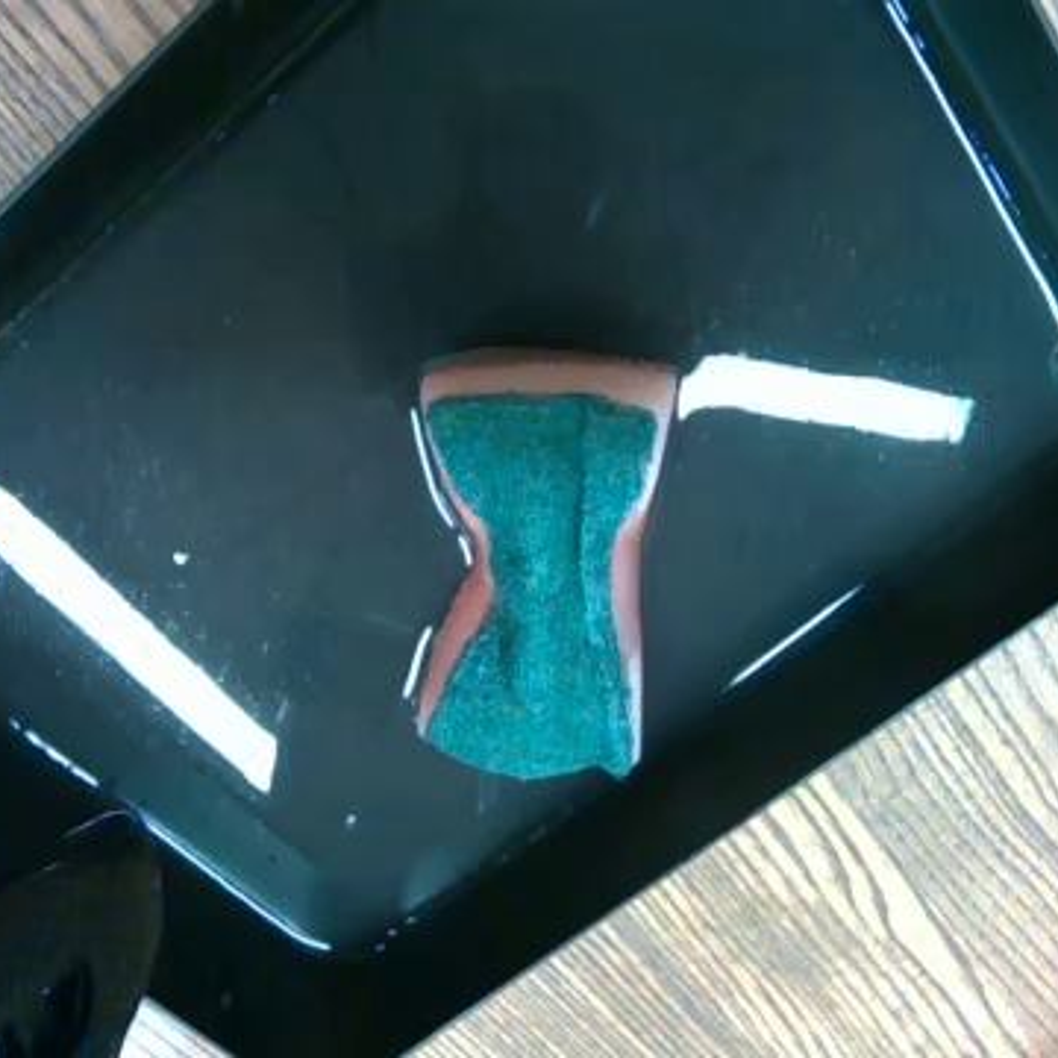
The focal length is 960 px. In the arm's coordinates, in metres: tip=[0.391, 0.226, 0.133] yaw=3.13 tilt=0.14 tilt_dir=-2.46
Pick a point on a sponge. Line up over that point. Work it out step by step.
Sponge: pixel (545, 421)
Spot straight below the gripper: (564, 515)
Gap right in the picture: about -0.003 m
Gap up in the picture: about 0.020 m
Picture right, in the arm's axes = (cos(yaw), sin(yaw)) = (cos(3.13), sin(3.13)) = (-1.000, 0.012)
Picture up, in the arm's axes = (-sin(yaw), cos(yaw)) = (-0.012, -1.000)
Move = gap right * picture right + gap up * picture up = -0.003 * (-1.000, 0.012) + 0.020 * (-0.012, -1.000) = (0.003, -0.020) m
Target = tip + move = (0.391, 0.226) + (0.003, -0.020) = (0.394, 0.206) m
Length of the move = sqrt(0.003^2 + (-0.020)^2) = 0.02022 m
Already lined up (within 0.02 m)? 0.02022 >= 0.02, so no
